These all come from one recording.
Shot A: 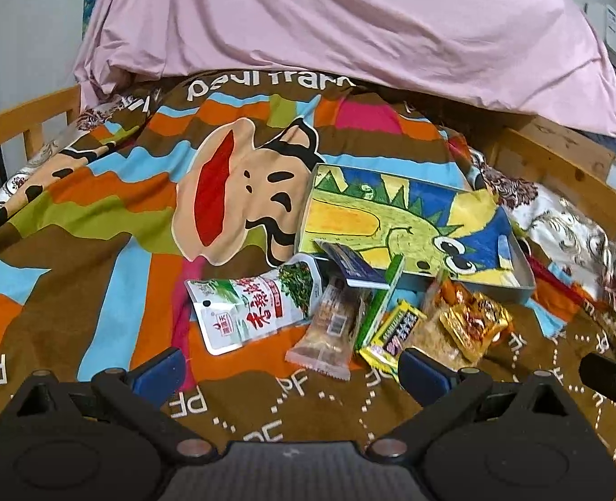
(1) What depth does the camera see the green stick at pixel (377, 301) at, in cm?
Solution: approximately 34.6 cm
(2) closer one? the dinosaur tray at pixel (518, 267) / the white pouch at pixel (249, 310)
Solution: the white pouch
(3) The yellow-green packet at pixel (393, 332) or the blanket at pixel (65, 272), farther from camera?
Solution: the yellow-green packet
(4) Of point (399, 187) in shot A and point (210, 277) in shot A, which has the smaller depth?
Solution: point (210, 277) in shot A
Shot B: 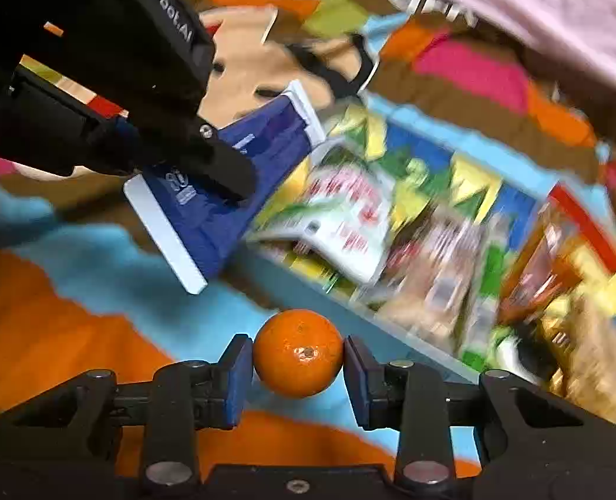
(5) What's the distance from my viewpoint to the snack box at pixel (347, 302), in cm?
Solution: approximately 21.2 cm
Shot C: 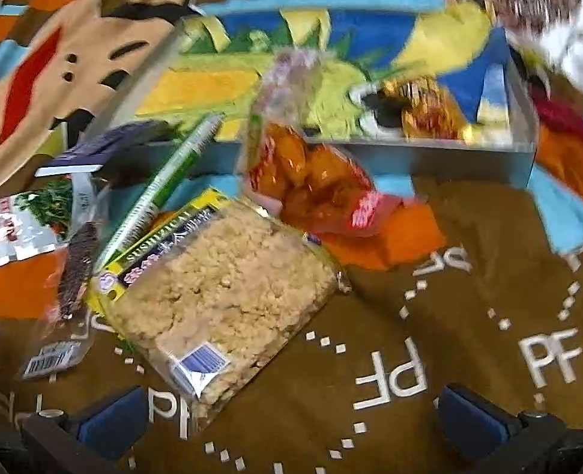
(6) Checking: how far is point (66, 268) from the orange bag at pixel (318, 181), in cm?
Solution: approximately 15.9 cm
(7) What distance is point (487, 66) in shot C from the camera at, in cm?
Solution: approximately 36.2 cm
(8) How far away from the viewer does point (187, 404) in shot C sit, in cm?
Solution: approximately 18.3 cm
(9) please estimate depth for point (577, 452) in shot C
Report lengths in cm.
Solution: approximately 6.9 cm
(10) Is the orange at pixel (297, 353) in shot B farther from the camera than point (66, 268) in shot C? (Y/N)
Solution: N
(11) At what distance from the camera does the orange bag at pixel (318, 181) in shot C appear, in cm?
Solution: approximately 26.5 cm
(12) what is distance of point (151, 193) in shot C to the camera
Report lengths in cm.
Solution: approximately 26.5 cm
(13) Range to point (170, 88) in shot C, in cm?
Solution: approximately 43.5 cm
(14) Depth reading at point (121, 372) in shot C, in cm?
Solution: approximately 19.6 cm
